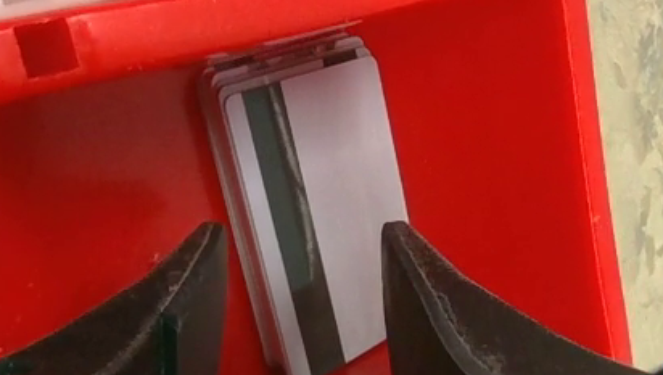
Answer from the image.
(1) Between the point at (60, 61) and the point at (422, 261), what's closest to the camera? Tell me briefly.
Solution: The point at (60, 61) is closest.
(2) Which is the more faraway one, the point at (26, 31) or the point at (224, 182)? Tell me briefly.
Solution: the point at (224, 182)
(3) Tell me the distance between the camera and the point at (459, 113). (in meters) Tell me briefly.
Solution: I'd say 0.185 m.
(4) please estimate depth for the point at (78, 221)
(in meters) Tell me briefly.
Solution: The camera is 0.161 m from the point at (78, 221).
